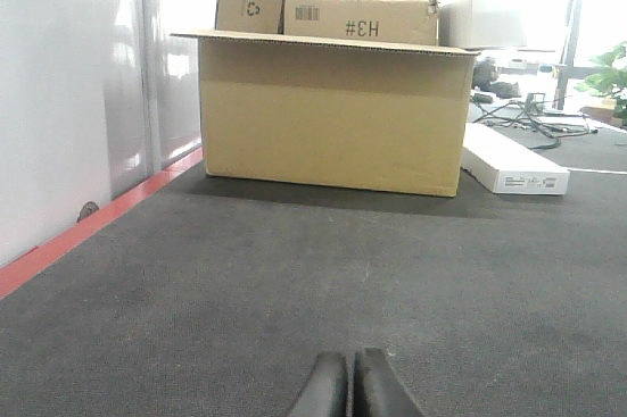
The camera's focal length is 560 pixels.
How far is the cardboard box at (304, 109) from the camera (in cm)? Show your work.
Actual size ~ 43.9 cm
Opposite edges: (202, 101), (465, 123)
Apparent size = sqrt((465 - 202)**2 + (123 - 101)**2) = 264 px
Distance = focal length * actual size / apparent size = 560 * 43.9 / 264 = 93.1 cm
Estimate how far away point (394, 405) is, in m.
0.095
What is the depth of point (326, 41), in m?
0.807
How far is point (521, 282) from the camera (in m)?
0.646
